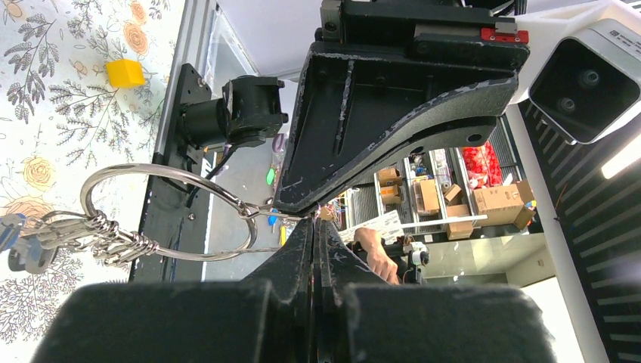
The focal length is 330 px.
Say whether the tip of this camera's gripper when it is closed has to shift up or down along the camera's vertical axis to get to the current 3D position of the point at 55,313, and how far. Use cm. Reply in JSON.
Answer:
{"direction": "down", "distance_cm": 8.8}

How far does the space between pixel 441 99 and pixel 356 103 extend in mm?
41

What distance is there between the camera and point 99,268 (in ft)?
1.03

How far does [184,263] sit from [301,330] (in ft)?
1.40

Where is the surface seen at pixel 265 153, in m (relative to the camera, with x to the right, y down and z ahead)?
(-0.134, -0.076, 0.774)

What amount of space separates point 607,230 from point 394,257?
294.3cm

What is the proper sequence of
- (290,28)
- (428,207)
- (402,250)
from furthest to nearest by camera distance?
(428,207), (402,250), (290,28)

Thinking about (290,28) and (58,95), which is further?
(290,28)

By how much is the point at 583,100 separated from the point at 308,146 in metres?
0.14

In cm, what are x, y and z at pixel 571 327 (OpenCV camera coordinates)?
(256.8, 147.2, 331.2)

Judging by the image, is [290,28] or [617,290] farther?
[617,290]

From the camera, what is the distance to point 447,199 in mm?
3866

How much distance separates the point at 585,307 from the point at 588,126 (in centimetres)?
415.3

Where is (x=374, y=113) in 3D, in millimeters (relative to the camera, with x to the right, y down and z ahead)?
(26, -35, 161)

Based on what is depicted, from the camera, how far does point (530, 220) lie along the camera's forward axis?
3.74 meters

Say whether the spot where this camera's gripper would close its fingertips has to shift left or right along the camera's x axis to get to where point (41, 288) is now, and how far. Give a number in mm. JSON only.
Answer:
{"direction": "left", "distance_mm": 225}

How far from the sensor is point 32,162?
269 millimetres

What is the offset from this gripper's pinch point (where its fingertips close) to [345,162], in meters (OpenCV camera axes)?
(0.013, -0.029, 0.002)

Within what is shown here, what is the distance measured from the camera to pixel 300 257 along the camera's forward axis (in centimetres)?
9.3

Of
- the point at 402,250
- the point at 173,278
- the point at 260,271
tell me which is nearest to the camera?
the point at 260,271

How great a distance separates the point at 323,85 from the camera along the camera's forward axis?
17.0cm

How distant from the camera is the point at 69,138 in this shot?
0.991 ft

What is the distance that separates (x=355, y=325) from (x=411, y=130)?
0.14 m

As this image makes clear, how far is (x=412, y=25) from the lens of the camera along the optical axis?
15.4 centimetres

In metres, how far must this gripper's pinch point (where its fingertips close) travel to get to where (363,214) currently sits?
4.06

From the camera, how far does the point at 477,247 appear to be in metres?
3.97

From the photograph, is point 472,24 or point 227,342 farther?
point 472,24
